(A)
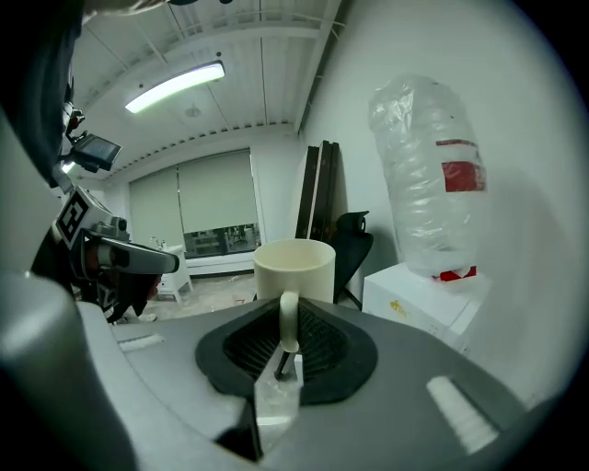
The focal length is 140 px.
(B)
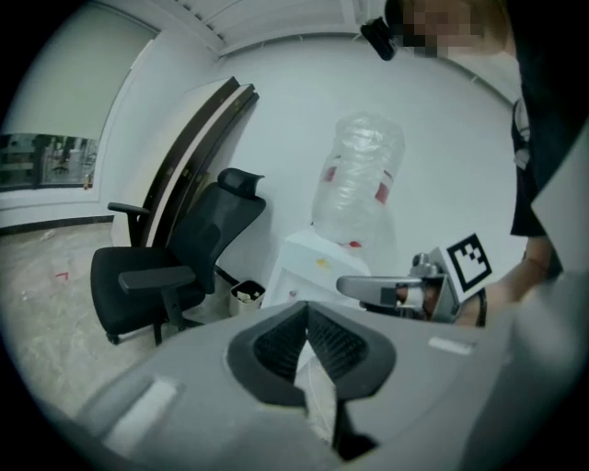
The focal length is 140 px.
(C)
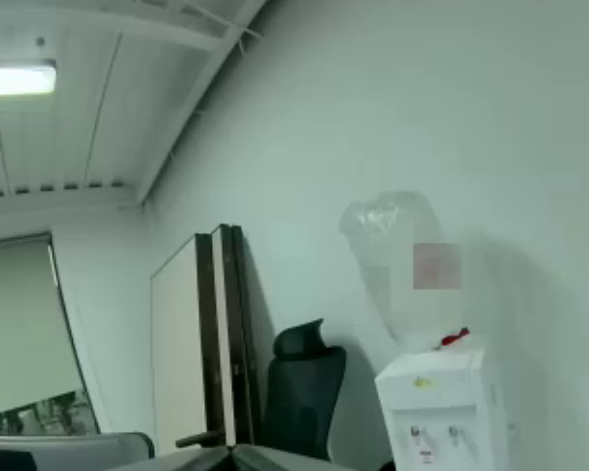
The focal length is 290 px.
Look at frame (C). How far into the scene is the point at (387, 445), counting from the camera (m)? Maybe 1.12 meters.
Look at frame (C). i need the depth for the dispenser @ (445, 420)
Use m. Approximately 0.60 meters.
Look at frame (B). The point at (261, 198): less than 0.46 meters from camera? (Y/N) N
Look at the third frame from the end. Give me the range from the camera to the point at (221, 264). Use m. I'd say 2.34 meters.
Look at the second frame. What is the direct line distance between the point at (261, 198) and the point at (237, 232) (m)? Just about 0.22 meters.
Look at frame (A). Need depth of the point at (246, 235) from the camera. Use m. Maybe 2.52 meters.
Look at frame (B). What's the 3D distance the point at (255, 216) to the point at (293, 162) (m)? Looks like 0.45 meters.
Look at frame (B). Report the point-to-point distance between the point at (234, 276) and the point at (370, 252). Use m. approx 1.05 meters
